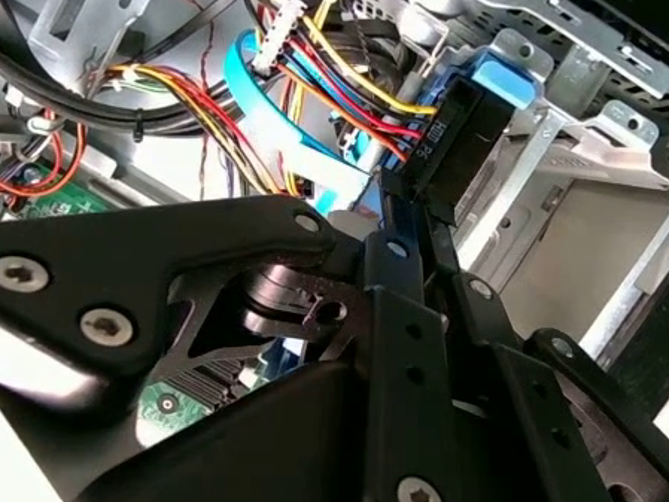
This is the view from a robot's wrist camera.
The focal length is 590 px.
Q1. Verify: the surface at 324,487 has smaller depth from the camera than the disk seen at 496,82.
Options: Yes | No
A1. Yes

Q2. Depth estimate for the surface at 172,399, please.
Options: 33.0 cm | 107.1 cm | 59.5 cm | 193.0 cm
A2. 33.0 cm

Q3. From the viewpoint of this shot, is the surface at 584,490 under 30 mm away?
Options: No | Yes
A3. No

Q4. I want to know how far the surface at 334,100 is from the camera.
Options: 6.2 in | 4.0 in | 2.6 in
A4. 6.2 in

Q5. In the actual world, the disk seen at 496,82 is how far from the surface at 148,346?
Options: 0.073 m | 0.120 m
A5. 0.120 m

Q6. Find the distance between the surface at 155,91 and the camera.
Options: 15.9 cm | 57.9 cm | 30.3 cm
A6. 30.3 cm

